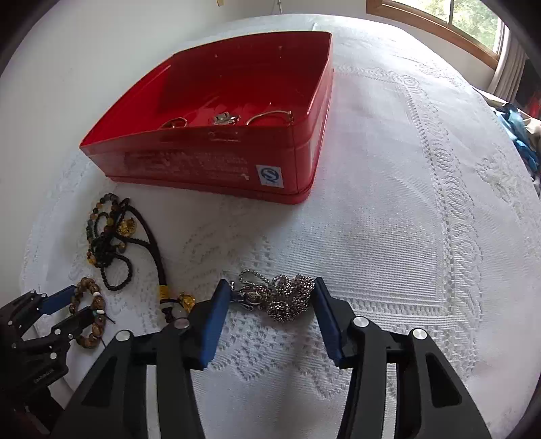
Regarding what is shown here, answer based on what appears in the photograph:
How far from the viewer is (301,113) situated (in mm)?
186

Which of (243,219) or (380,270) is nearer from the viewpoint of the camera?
(380,270)

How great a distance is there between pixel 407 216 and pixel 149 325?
20.5cm

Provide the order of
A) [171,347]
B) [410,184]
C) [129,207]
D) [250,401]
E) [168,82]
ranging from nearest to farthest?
[171,347]
[250,401]
[410,184]
[129,207]
[168,82]

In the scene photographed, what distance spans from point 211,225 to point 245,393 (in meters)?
0.118

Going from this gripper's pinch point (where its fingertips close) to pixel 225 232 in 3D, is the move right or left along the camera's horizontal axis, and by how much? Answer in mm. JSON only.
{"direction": "left", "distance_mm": 32}

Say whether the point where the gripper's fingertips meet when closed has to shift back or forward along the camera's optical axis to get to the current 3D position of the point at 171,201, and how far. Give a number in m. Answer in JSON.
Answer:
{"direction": "forward", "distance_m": 0.036}

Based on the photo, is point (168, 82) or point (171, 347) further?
point (168, 82)

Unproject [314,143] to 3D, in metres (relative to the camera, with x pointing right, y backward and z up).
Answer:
(0.027, -0.117, 0.053)

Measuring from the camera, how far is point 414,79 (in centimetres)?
20.7

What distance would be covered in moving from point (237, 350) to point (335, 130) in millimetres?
193

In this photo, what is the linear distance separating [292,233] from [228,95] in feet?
0.701

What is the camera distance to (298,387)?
95 mm

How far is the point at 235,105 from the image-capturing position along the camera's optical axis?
0.212 m

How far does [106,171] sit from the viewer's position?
0.178 metres

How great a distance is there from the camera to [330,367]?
0.319ft

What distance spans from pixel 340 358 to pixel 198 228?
12.7 centimetres

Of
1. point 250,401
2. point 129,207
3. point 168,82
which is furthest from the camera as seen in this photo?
point 168,82

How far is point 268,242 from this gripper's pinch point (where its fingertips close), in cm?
3.0

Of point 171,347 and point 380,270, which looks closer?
point 171,347

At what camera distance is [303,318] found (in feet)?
0.369

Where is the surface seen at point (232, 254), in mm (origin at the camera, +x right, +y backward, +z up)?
(-25, -137, -16)

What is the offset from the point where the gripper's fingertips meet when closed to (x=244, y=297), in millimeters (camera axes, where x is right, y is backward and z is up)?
(-17, 9, -4)

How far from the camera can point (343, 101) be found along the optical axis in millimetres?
187

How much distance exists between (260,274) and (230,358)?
5.7cm

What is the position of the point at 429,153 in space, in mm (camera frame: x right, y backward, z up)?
(153, -145, 74)

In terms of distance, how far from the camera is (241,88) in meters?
0.230
